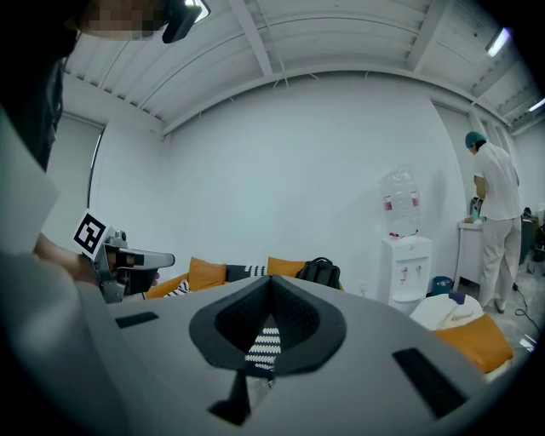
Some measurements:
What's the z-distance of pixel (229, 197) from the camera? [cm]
132.2 cm
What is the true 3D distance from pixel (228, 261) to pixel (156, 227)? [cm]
142.6 cm
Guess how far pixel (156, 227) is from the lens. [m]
1.628 m
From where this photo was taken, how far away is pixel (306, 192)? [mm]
1110 mm
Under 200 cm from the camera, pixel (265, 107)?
yes
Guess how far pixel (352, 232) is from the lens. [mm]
997 mm
